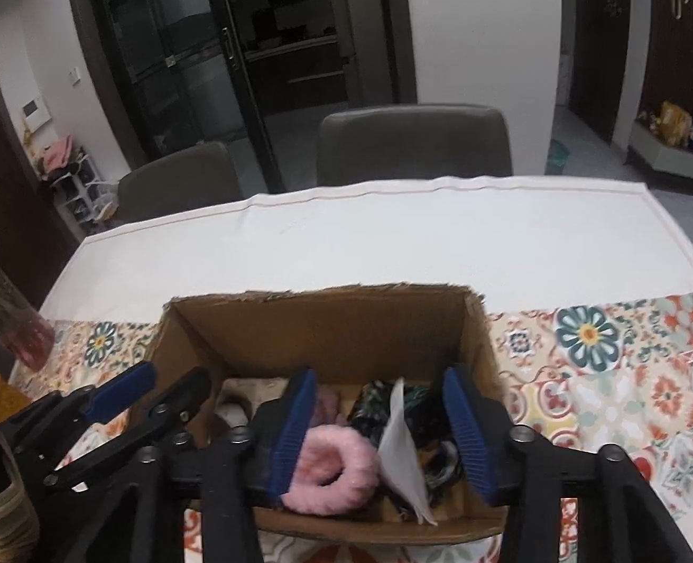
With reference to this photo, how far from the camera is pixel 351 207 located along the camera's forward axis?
54.2 cm

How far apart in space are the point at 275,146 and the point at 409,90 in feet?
5.778

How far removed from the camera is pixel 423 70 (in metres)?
1.054

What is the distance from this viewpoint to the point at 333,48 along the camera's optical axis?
261.0cm

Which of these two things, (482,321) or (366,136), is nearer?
(482,321)

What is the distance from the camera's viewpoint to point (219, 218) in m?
0.610

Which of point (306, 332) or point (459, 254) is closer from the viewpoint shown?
point (306, 332)

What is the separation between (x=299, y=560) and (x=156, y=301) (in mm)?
445

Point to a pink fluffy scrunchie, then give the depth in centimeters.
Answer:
(330, 467), 23.9 centimeters

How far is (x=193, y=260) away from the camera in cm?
53.6

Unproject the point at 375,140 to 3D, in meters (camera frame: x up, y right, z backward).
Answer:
(0.267, 0.051, -0.578)

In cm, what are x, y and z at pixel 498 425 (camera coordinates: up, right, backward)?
(-4.3, 4.5, -8.3)

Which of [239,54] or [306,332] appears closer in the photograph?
[306,332]

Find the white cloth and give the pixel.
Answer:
[401,443]

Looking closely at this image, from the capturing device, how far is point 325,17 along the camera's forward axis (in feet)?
8.475

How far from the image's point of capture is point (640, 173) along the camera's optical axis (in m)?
1.548

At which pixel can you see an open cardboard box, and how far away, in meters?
(322, 324), 0.239 meters

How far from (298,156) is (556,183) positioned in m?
2.176

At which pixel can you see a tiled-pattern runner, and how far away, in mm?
(639, 388), 238 mm

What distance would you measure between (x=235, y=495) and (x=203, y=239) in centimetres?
58.1

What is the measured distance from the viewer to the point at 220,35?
105.2 centimetres
